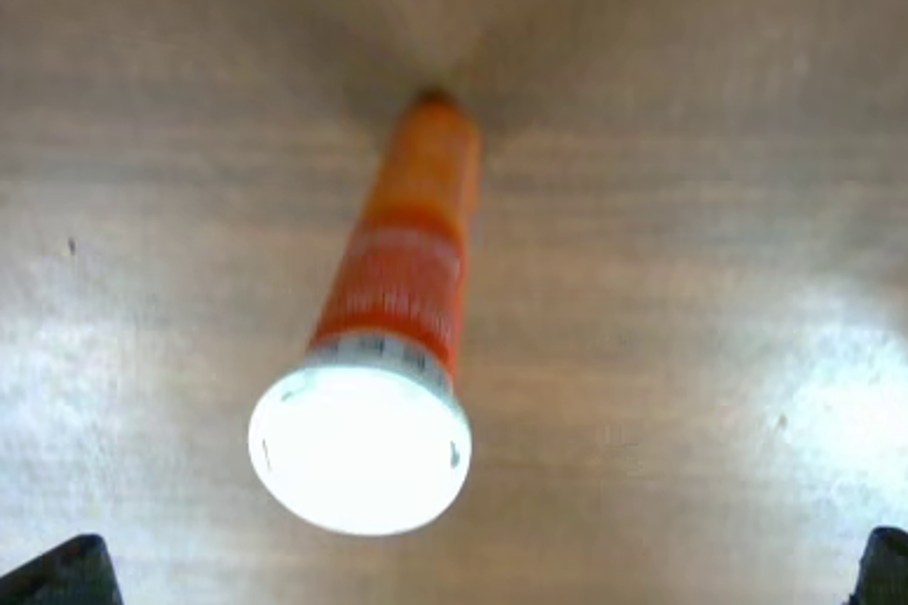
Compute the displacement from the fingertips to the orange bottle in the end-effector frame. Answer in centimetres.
2.0 centimeters to the left, 0.1 centimeters up and 2.8 centimeters forward to get there.

